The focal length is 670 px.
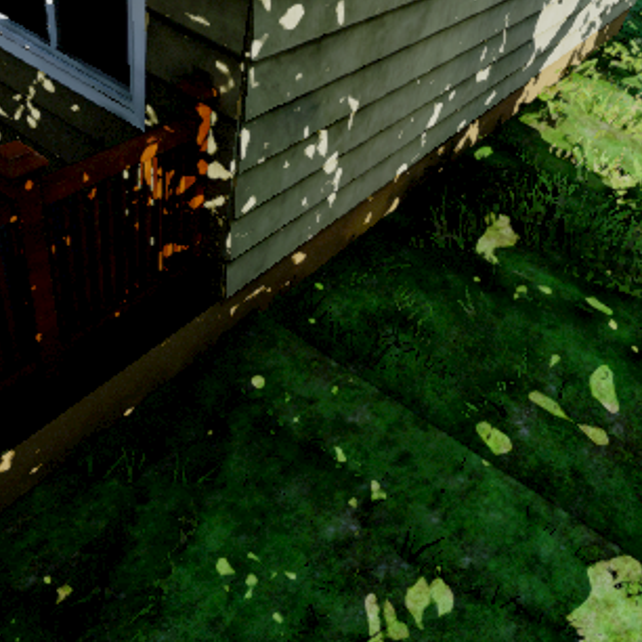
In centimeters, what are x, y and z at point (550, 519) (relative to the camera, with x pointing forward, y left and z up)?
(323, -112, -96)

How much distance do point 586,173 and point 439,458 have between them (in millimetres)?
3575

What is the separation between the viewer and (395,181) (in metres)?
4.64

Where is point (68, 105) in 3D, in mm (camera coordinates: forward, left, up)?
(3309, 1229, 1053)

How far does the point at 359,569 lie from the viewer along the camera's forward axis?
2.91 metres

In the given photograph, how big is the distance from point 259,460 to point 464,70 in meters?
3.02

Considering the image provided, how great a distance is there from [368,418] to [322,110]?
156 centimetres

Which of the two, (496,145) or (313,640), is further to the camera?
(496,145)

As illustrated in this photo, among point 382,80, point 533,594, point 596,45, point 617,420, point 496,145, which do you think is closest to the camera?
point 533,594

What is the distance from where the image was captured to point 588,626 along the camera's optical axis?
2895 mm

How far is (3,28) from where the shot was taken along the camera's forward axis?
3.31 m

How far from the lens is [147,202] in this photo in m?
2.80

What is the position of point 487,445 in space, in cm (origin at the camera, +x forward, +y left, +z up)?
(353, -89, -66)

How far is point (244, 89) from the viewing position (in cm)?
262

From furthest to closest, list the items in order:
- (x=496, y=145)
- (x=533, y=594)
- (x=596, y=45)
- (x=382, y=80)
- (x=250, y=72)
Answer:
1. (x=596, y=45)
2. (x=496, y=145)
3. (x=382, y=80)
4. (x=533, y=594)
5. (x=250, y=72)

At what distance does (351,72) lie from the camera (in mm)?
3255

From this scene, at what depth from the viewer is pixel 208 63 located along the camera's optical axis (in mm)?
2642

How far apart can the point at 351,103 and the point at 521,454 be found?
2.03 meters

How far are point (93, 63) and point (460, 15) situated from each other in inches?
85.3

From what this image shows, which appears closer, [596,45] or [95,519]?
[95,519]

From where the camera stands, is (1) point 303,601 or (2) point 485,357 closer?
(1) point 303,601

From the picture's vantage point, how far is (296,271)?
405 centimetres

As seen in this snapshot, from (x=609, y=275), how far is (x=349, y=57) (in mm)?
2527
